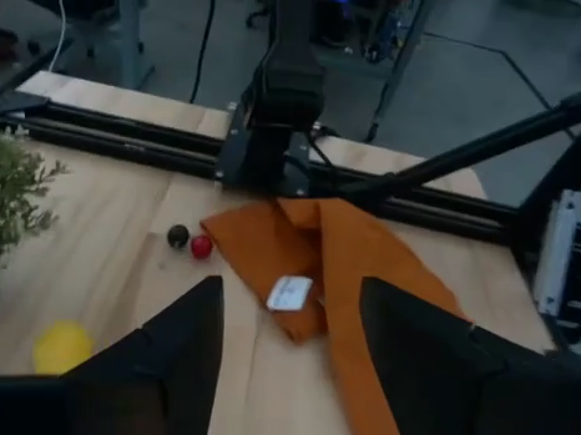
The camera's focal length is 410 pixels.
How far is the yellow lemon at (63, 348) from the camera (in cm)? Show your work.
Real size ~ 4.2 cm
Edge pixels: (35, 348), (91, 348)
Size in pixels = 91 - 35 = 56 px
Distance from the camera = focal length * real size / size in pixels = 410 * 4.2 / 56 = 30.8 cm
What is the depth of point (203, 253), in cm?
44.7
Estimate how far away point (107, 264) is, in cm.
42.6
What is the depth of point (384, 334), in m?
0.091
